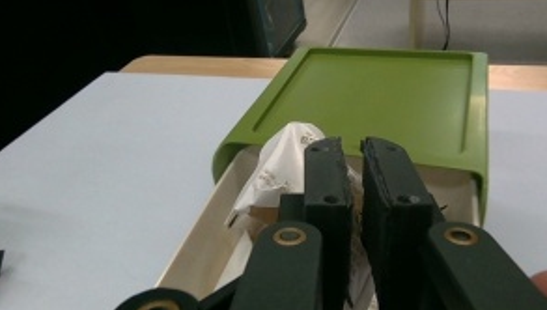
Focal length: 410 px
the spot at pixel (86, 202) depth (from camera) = 42cm
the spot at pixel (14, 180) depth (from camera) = 48cm
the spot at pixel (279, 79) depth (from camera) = 28cm
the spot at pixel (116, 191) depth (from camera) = 43cm
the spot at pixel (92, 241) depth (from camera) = 38cm
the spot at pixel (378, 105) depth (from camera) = 24cm
